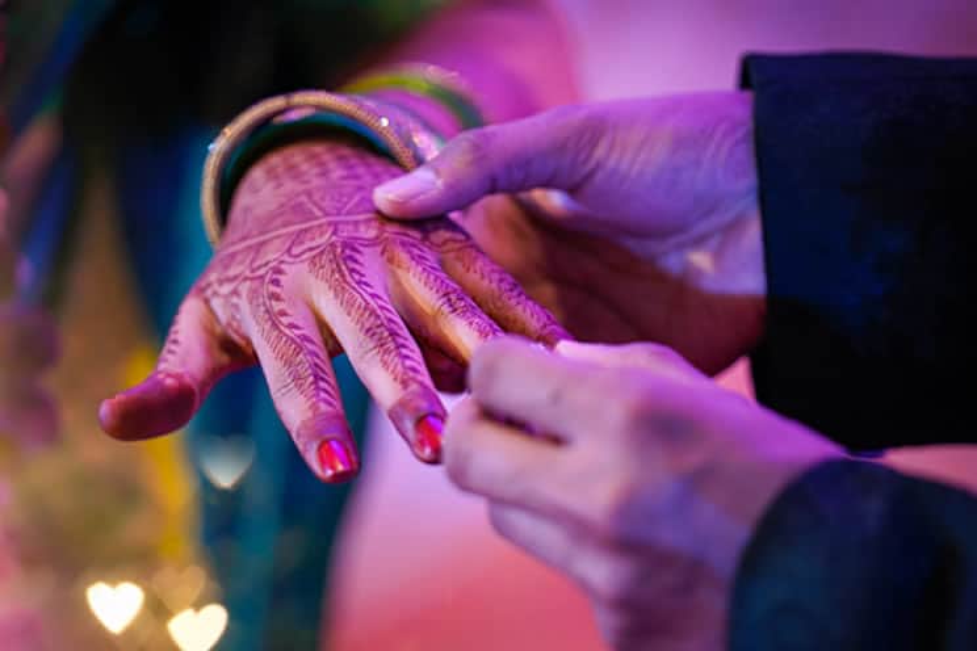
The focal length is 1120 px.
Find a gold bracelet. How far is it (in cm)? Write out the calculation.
Location: (298, 109)
Edges: (204, 164), (411, 117)
Size in pixels = √((411 - 204)² + (164 - 117)²) = 212 px
True size ≈ 6.5 cm
Depth = focal length × true size / size in pixels = 1120 × 6.5 / 212 = 34.3 cm
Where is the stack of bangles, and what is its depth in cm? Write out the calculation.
Location: (356, 109)
Edges: (204, 167), (466, 88)
Size in pixels = √((466 - 204)² + (167 - 88)²) = 274 px
True size ≈ 8.5 cm
Depth = focal length × true size / size in pixels = 1120 × 8.5 / 274 = 34.7 cm
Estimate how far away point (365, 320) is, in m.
0.287
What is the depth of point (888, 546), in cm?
21.4
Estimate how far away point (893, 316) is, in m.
0.330
